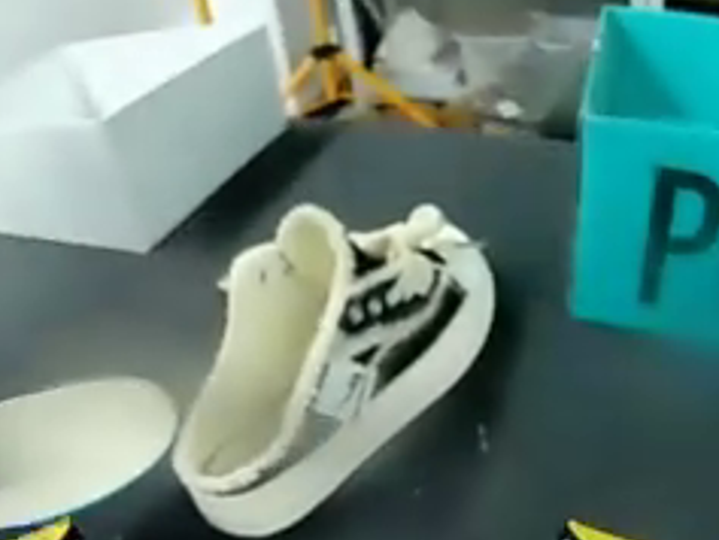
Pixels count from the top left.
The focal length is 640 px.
> If the arm must approach the shoebox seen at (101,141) from the side without crossing over the shoe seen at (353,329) in the image, should it come from the right or left?
[A] left
[B] right
A
> Sliding the shoebox straight sideways out of the frame, which way is the longer trip, left or right?
[A] right
[B] left
A
